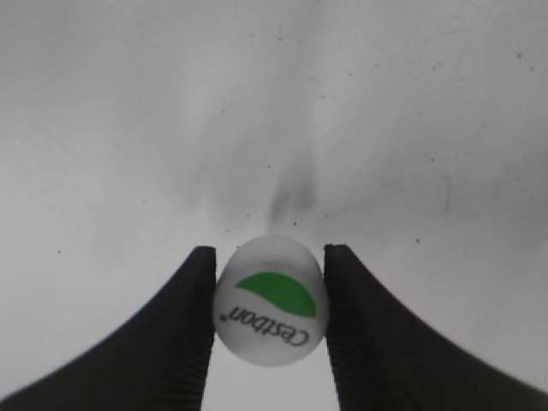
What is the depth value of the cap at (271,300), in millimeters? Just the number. 101
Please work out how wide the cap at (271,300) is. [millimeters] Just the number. 28
